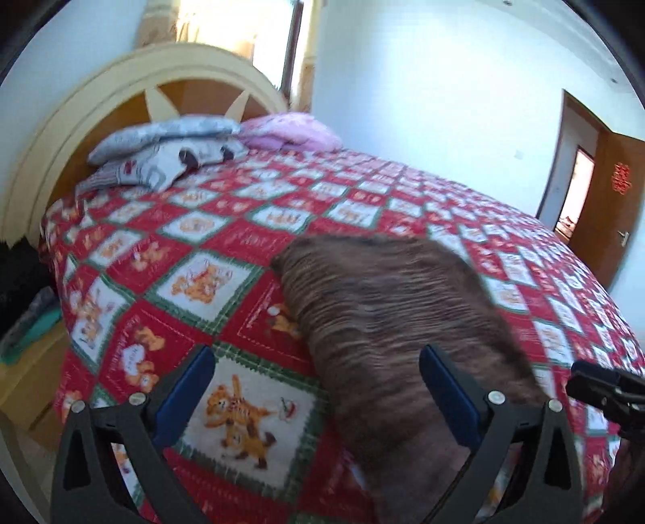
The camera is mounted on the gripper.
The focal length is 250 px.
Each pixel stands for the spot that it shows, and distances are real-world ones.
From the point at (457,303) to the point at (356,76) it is 2248 millimeters.
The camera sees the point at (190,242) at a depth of 263 millimeters.
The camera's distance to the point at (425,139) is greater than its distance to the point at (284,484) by 1556 millimeters.
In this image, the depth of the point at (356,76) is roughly 1602 millimeters.
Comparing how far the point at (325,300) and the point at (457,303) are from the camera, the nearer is the point at (325,300).
